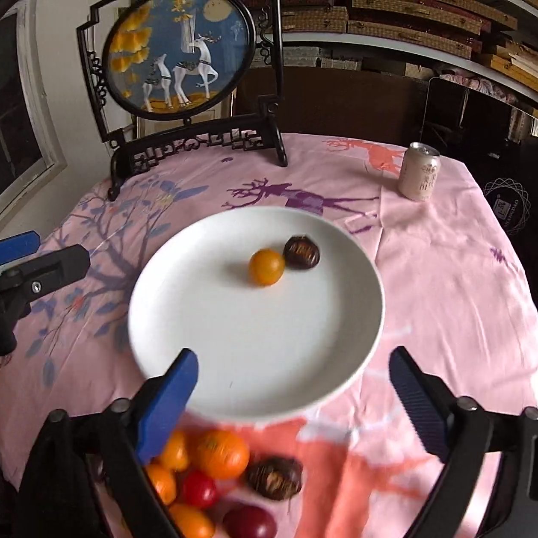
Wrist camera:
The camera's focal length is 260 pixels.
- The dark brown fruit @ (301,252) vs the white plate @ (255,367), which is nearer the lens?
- The white plate.
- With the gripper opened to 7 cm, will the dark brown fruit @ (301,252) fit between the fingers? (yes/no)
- Yes.
